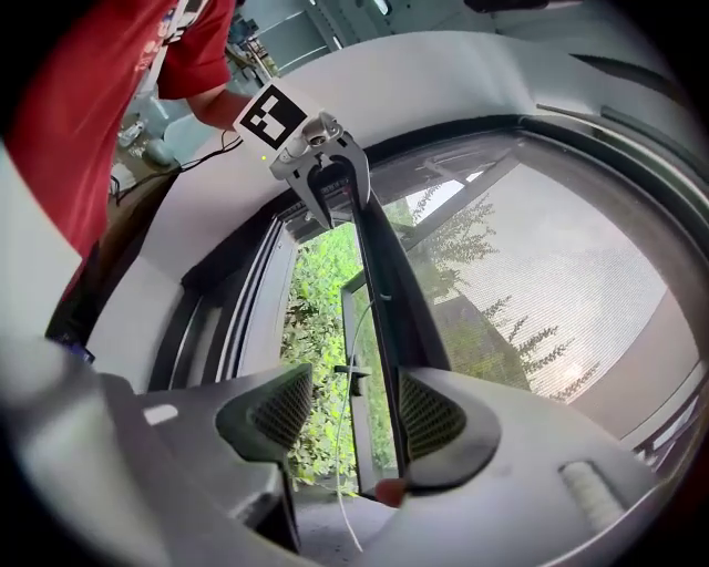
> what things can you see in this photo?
there's a window with a dark frame, gripper jaws, a thin white cord, a person in a red shirt, and green plants outside.
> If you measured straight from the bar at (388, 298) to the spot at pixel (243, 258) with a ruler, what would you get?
about 616 mm
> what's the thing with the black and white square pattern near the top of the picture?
a printed marker tag
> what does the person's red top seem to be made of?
it looks like it's made of fabric.
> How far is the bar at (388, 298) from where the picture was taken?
about 121 mm
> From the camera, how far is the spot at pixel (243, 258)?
about 555 mm
